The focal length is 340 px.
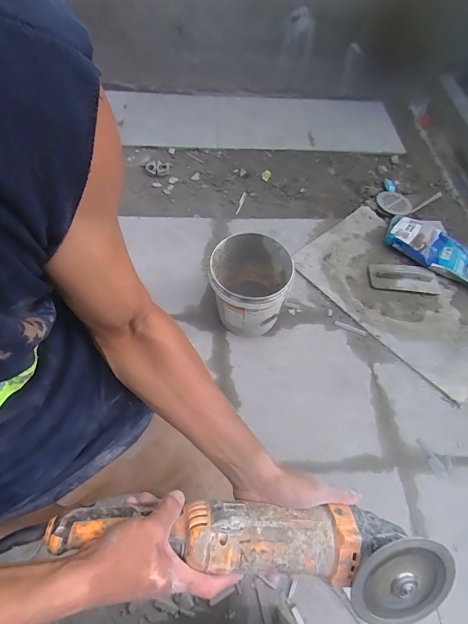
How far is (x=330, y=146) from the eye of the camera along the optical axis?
6.602 ft

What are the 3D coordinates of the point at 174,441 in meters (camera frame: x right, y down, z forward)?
(-0.092, 0.203, 0.536)

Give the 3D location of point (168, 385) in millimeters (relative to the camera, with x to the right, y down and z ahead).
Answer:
(-71, 80, 373)

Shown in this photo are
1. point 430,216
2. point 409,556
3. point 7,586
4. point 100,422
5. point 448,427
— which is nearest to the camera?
point 7,586

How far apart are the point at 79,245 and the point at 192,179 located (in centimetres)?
182.2

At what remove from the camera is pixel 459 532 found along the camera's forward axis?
100.7 cm

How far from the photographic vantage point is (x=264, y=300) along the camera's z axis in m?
1.114

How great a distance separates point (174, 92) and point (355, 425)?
252.0cm

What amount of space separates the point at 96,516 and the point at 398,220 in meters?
1.586

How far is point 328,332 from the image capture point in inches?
54.51

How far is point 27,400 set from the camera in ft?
1.043

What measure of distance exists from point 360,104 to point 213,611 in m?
2.248

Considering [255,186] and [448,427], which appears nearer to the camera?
[448,427]

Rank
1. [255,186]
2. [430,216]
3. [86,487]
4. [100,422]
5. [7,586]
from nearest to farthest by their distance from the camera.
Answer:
[7,586], [100,422], [86,487], [430,216], [255,186]

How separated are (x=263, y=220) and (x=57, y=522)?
59.02 inches

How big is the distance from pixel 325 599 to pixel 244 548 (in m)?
0.891

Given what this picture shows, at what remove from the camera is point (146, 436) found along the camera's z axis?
503 millimetres

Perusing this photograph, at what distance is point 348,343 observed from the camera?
136.4 centimetres

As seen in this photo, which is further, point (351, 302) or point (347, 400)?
point (351, 302)

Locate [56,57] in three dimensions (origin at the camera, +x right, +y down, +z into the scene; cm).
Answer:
(-8.3, -11.9, 16.0)

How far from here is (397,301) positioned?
1.429 metres

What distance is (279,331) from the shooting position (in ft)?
4.576

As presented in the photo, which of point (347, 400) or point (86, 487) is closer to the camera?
point (86, 487)
